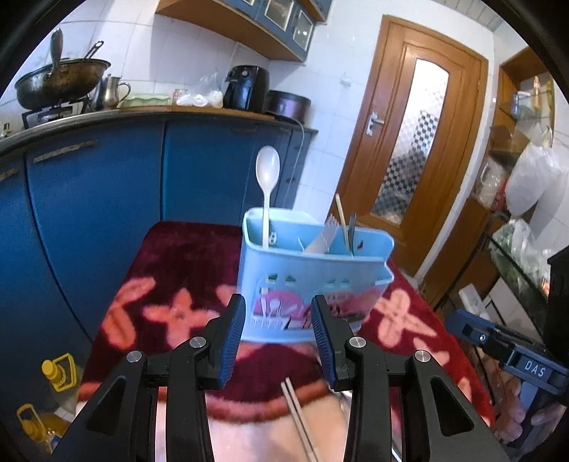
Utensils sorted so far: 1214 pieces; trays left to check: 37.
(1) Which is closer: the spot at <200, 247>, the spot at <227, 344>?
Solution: spot at <227, 344>
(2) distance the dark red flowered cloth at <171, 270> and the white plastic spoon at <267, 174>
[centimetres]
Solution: 21.9
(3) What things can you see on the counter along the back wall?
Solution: There is a wok on a stove, a metal jug, a clear plastic bag, a tall black appliance and a dark pot.
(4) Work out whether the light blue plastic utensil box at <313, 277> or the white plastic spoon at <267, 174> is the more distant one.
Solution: white plastic spoon
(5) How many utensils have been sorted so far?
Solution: 1214 pieces
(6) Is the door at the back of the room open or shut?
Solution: The door looks shut.
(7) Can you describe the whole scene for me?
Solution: This is a kitchen with white tiled walls, blue cabinets and a dark counter along the back. In front, a light blue holder with utensils in it sits on a patterned red cloth. Dark gripper fingers reach in from the bottom of the view.
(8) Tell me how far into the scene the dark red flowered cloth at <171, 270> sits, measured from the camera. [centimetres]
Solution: 32.4
